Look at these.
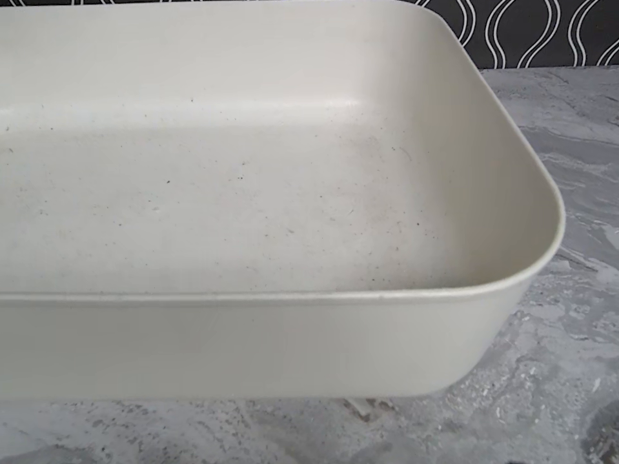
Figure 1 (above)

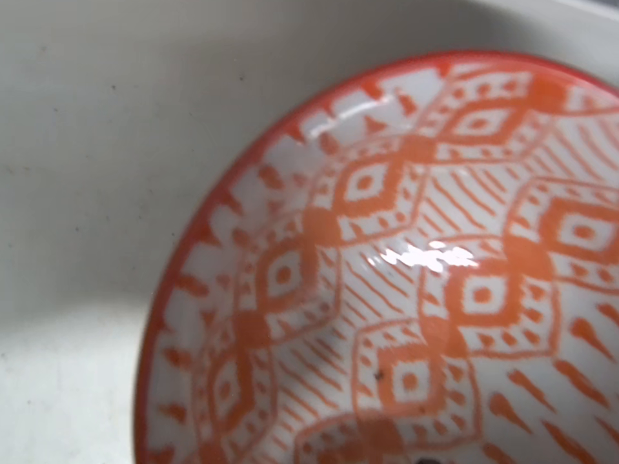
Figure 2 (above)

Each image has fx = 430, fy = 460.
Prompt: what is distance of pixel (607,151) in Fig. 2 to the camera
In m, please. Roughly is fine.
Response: about 0.09 meters

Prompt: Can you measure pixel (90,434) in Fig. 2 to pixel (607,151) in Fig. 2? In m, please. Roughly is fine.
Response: about 0.16 meters

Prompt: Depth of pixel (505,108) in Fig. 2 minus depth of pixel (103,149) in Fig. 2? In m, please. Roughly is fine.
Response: about -0.05 meters

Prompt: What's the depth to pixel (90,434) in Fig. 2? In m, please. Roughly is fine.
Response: about 0.13 meters

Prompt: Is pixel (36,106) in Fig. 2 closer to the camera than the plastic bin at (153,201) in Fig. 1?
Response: yes

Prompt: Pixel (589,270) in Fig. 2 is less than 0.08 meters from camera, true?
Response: no

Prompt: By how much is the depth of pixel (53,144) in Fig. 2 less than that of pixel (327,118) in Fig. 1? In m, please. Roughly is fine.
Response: 0.22 meters

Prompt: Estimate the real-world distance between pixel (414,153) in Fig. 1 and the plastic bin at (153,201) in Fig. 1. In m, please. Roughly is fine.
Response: about 0.18 meters

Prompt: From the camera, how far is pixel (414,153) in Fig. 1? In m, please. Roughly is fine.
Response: about 0.31 meters

